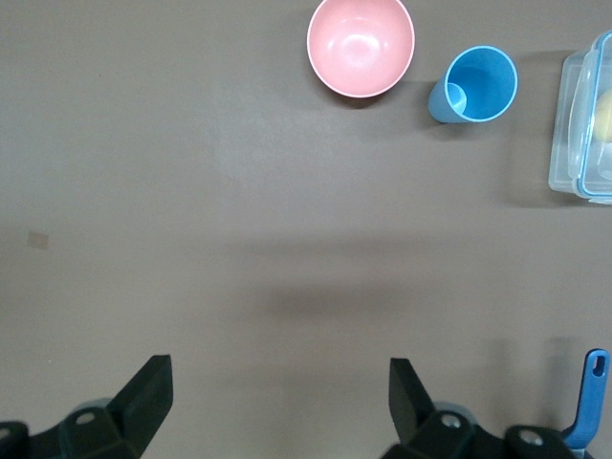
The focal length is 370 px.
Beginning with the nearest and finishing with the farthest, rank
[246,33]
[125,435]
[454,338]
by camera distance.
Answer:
[125,435], [246,33], [454,338]

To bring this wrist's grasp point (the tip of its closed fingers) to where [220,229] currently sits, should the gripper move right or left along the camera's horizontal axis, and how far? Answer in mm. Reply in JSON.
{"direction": "left", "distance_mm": 120}

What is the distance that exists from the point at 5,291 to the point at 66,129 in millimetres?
270

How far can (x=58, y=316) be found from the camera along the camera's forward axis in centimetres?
57.2

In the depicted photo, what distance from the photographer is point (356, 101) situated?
524 mm

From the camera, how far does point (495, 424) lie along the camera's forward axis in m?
0.595

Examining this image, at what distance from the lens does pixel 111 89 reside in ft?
1.715

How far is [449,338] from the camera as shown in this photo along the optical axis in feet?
1.882

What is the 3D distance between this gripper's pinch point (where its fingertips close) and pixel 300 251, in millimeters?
392

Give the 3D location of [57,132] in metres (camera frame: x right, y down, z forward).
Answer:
(-0.364, -0.143, 0.532)

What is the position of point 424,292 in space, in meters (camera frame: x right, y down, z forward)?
(0.176, 0.093, 0.563)

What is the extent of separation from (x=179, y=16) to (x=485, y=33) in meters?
0.426

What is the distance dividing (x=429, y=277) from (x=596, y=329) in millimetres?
277

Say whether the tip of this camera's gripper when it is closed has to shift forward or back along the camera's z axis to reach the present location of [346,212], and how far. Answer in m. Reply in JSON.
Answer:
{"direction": "forward", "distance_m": 0.382}

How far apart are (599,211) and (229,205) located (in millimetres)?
547

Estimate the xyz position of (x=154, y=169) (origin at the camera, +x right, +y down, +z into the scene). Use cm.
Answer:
(-22.5, -9.0, 53.9)

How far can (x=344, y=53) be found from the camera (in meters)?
0.503

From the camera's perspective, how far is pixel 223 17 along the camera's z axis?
0.508m

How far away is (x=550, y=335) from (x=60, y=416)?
794mm

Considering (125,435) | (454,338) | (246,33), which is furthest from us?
(454,338)

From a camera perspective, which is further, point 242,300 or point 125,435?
point 242,300

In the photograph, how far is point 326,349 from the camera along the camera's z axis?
22.72 inches

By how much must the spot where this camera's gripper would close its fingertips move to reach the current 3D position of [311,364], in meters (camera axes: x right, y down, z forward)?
(0.015, 0.151, 0.417)

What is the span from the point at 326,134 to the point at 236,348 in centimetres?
35.4

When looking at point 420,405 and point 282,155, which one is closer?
point 420,405

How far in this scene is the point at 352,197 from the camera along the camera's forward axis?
0.543m

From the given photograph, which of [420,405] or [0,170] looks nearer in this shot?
[420,405]
